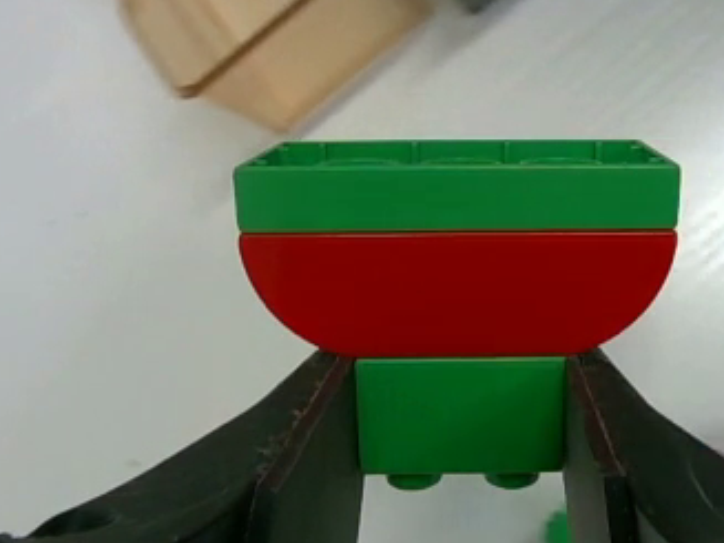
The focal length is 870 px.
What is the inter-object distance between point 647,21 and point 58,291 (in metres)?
0.236

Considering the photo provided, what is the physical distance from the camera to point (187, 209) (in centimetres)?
33.1

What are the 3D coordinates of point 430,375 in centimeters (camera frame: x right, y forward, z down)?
(1.0, 13.0, 1.5)

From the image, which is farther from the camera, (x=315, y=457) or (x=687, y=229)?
(x=687, y=229)

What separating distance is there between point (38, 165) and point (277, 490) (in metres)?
0.296

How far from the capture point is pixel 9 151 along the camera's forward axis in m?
0.360

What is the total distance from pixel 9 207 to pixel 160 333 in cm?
8.3

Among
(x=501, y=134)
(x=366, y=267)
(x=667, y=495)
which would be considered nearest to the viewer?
(x=667, y=495)

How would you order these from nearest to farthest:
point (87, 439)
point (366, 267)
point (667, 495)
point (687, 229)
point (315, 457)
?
point (667, 495) → point (315, 457) → point (366, 267) → point (687, 229) → point (87, 439)

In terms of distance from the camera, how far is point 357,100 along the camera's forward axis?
0.313 meters

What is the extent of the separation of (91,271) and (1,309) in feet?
0.133

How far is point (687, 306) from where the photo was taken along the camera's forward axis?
26.6cm

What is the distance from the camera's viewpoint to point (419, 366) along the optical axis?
0.424 ft

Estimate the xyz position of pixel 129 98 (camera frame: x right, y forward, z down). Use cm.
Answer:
(-8.7, 34.5, -6.6)

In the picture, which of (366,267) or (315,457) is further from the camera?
(366,267)

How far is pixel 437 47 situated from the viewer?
30.4 centimetres

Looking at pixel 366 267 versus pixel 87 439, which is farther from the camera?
pixel 87 439

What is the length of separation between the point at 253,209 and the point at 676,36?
8.04 inches

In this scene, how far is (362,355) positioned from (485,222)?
27mm

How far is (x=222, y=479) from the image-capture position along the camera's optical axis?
0.294 feet

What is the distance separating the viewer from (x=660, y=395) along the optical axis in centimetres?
26.7

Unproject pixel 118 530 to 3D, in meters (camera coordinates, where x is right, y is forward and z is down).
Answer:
(-0.019, 0.074, 0.021)

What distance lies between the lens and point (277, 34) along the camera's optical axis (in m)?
0.258
